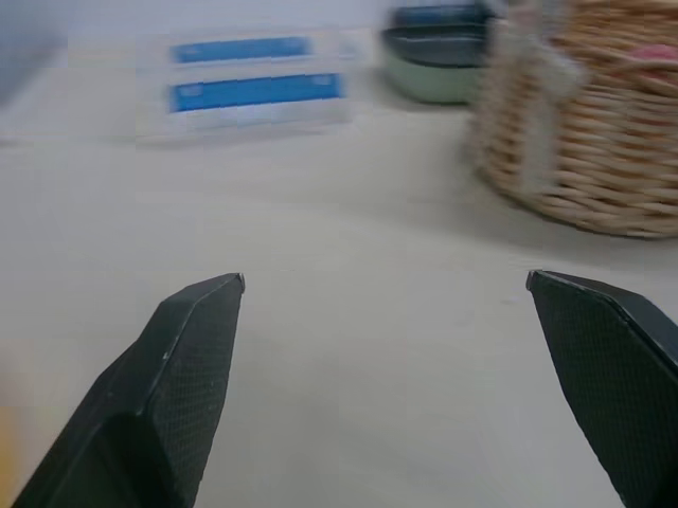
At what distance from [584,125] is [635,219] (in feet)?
0.21

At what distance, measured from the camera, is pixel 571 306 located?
84 mm

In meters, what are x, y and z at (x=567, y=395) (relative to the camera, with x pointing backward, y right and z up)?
(-0.085, 0.047, -0.029)

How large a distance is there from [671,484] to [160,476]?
7.3 cm

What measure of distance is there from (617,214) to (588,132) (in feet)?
0.17

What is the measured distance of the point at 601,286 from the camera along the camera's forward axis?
0.08m

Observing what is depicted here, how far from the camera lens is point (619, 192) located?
24.6 centimetres

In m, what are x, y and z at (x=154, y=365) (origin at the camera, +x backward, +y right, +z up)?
(-0.060, -0.027, -0.016)

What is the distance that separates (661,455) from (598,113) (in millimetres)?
230

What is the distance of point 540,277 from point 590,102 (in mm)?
193

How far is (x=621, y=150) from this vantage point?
236 mm

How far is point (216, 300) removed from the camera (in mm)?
84

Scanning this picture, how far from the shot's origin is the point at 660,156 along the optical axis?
0.23 m

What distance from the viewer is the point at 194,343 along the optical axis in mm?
70

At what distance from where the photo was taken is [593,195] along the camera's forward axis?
25.4cm

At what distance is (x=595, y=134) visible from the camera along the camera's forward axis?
24.0 centimetres

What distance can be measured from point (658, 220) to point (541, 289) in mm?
204

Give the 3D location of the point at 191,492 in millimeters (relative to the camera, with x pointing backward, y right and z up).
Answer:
(-67, -24, -38)
